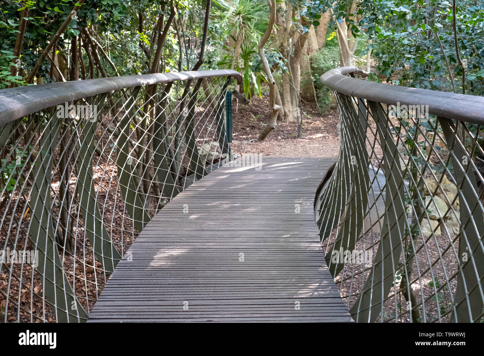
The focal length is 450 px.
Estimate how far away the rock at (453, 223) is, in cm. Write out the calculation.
Edge pixels: (452, 211), (452, 236)
Physical size ≈ 39.8 cm
Apparent size = 236 − 211 = 25 px
Depth = focal length × physical size ÷ apparent size = 450 × 39.8 ÷ 25 = 716.4 cm
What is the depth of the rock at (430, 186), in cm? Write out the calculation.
Edge pixels: (427, 178), (427, 194)
Physical size ≈ 26.9 cm
Apparent size = 194 − 178 = 16 px
Depth = focal length × physical size ÷ apparent size = 450 × 26.9 ÷ 16 = 756.6 cm
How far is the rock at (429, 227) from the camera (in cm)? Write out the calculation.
Edge pixels: (420, 227), (440, 227)
Physical size ≈ 30.9 cm
Apparent size = 440 − 420 = 20 px
Depth = focal length × physical size ÷ apparent size = 450 × 30.9 ÷ 20 = 695.2 cm
